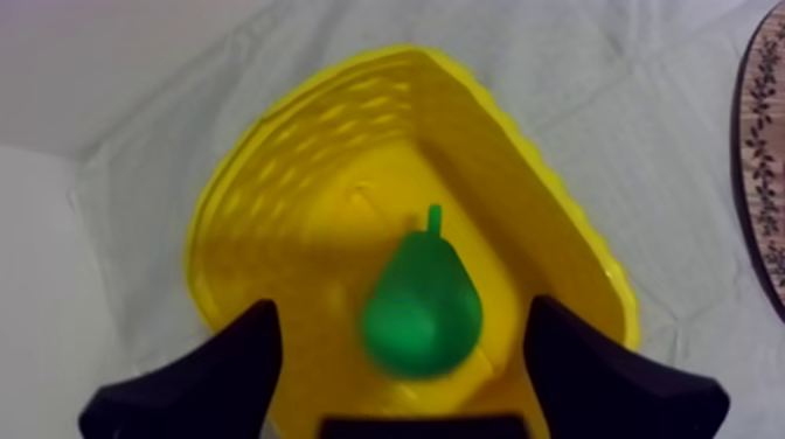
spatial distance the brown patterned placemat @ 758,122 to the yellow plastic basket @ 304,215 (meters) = 0.362
